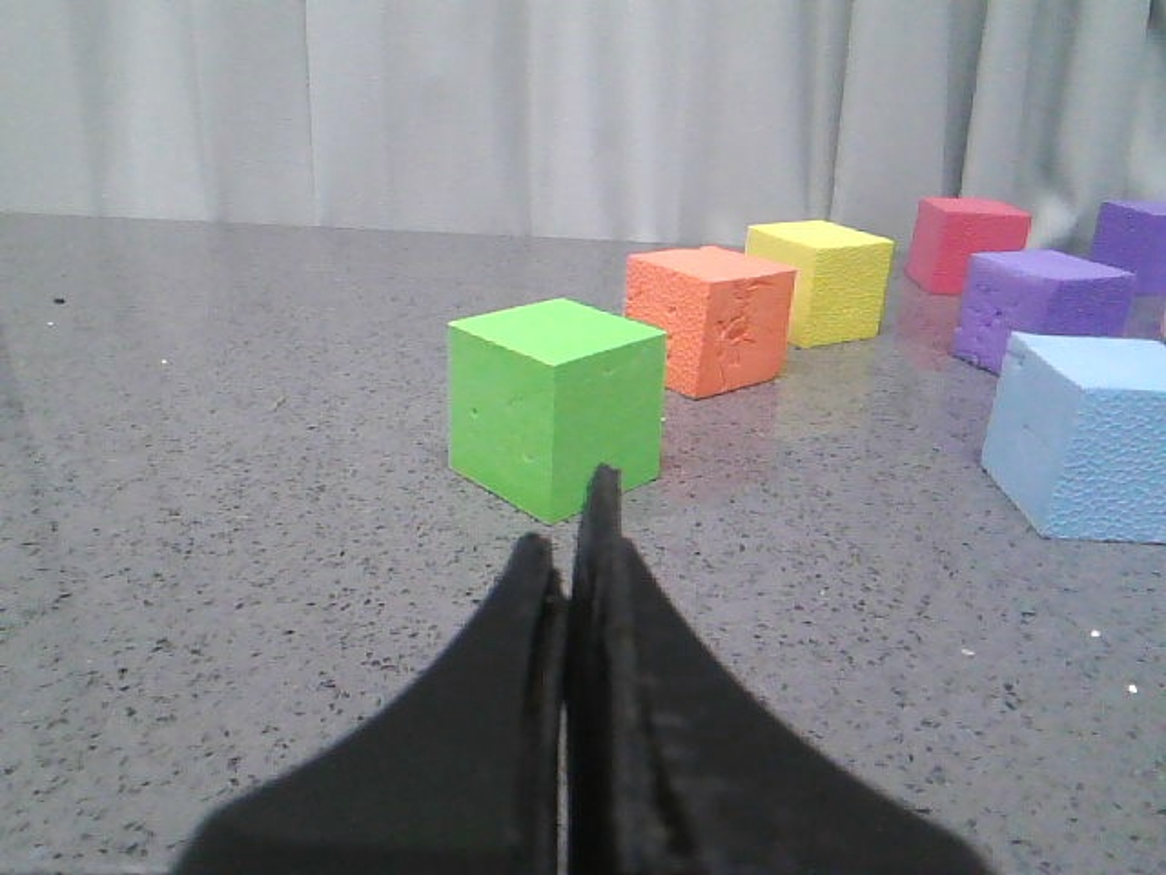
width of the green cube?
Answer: That'd be about 81 mm.
